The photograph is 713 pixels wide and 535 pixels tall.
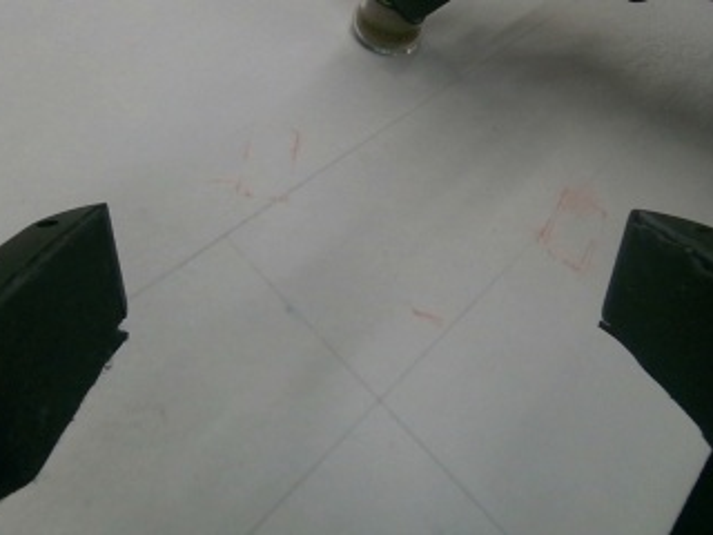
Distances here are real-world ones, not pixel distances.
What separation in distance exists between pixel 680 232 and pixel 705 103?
0.31 m

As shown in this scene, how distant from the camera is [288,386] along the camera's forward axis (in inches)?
7.07

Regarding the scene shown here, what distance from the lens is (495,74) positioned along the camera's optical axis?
288 millimetres

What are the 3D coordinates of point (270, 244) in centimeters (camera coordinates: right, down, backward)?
(-3.7, -1.0, -20.6)

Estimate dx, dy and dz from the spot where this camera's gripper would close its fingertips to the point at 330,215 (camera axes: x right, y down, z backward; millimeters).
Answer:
(-12, -19, -111)

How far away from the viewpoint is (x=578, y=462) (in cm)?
19.0

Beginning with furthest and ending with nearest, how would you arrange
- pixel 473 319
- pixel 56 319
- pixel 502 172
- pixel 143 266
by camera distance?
pixel 502 172, pixel 473 319, pixel 143 266, pixel 56 319

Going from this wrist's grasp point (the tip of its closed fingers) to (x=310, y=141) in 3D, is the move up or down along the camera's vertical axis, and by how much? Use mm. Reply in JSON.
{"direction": "up", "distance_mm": 57}

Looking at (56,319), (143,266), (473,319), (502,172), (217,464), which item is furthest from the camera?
(502,172)

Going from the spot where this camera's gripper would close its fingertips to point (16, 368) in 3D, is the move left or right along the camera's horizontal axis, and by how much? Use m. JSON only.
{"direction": "left", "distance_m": 0.044}

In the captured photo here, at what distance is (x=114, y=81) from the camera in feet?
0.75

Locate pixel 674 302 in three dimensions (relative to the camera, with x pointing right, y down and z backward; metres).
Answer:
(0.049, 0.005, -0.076)

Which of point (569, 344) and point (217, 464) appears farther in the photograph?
point (569, 344)

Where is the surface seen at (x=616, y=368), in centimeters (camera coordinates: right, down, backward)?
(11.2, 4.4, -21.4)

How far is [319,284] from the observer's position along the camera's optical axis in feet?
0.66

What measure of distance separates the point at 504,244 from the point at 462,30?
0.15 m

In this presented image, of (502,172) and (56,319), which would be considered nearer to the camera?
(56,319)

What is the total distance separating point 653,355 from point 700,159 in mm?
270

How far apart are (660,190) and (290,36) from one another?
0.22 m

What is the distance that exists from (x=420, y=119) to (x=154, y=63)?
139 mm

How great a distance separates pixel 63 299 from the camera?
0.225 feet

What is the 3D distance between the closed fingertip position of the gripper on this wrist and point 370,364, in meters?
0.09

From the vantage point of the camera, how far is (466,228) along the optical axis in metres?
0.23

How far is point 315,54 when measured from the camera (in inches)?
10.43

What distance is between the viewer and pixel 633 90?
0.31m

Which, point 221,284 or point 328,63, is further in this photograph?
point 328,63

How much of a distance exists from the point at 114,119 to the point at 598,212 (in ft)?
0.79
